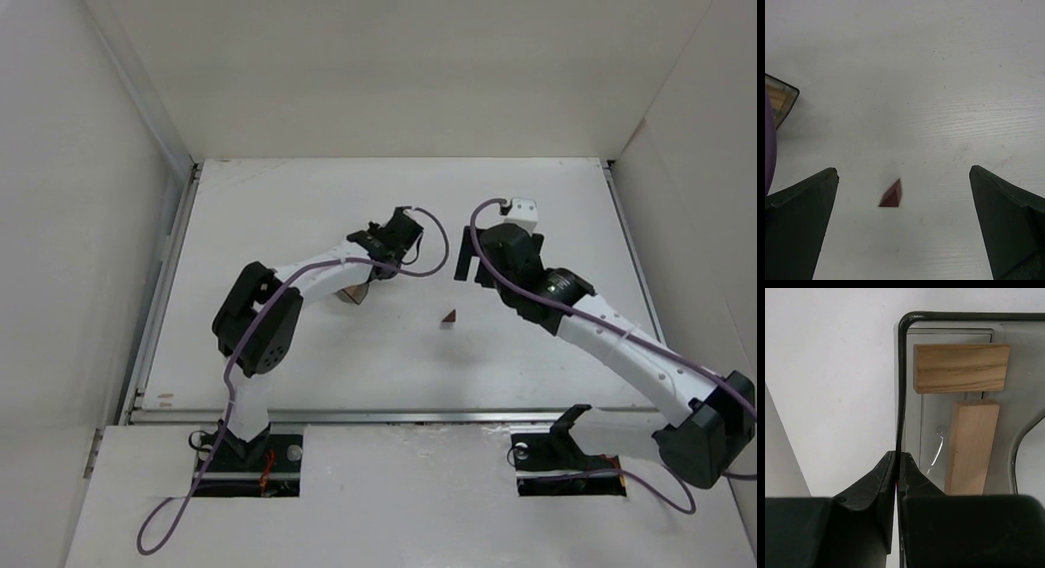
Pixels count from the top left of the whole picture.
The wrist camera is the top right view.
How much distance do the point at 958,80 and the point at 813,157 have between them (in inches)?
9.85

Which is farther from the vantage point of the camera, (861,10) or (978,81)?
(861,10)

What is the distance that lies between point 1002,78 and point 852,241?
323 mm

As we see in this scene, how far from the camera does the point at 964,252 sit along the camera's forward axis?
311mm

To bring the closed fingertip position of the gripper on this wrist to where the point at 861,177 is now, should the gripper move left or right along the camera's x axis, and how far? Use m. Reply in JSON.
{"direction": "left", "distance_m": 0.063}

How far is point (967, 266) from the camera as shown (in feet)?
1.010

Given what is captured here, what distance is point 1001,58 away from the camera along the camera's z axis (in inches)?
13.17

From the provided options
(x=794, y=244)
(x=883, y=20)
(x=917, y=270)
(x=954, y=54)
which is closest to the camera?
(x=794, y=244)

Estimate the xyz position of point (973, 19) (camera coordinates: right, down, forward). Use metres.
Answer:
(0.105, -0.184, 0.348)

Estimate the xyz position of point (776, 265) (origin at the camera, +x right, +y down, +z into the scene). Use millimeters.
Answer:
(-47, 46, 85)

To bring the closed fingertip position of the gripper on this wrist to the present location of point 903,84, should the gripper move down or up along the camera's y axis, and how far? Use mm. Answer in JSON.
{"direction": "up", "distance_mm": 105}

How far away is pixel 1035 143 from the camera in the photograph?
31.3 centimetres

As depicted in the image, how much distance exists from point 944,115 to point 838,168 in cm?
17.9

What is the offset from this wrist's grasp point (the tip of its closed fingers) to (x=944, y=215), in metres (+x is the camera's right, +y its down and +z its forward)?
(0.056, 0.086, 0.172)

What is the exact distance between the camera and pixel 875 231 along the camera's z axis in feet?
1.093

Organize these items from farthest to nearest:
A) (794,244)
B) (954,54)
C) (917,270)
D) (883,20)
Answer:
(883,20) > (954,54) > (917,270) > (794,244)

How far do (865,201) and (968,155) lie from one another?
163mm

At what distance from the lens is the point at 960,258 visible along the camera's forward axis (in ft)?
1.019

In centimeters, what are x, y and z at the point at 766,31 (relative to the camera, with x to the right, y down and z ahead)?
(-24.0, -18.8, 40.4)

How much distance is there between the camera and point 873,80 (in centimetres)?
36.2

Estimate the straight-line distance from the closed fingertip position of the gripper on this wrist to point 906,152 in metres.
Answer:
0.191

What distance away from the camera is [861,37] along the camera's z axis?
1.227ft

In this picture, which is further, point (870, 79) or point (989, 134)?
point (870, 79)

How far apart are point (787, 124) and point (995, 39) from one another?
350 mm

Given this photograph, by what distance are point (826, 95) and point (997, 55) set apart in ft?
0.884

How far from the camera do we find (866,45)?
37.1cm

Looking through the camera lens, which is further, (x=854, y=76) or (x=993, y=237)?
(x=854, y=76)
